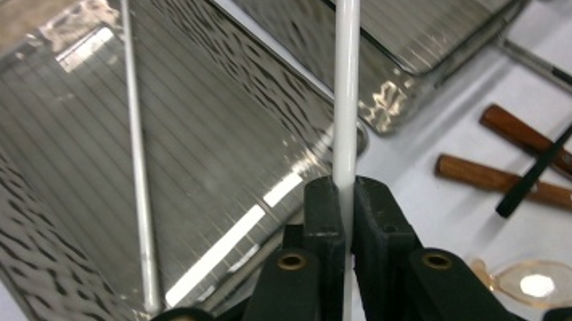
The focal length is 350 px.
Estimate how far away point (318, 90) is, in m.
0.170
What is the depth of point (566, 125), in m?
0.251
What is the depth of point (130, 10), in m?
0.274
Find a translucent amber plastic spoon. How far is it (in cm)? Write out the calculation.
Location: (540, 281)
Edge pixels: (526, 303), (527, 260)
Size in the image = sqrt((527 - 526)^2 + (303 - 260)^2) = 43 px
Real size ≈ 2.6 cm
Distance = focal length * real size / size in the image = 350 * 2.6 / 43 = 21.2 cm
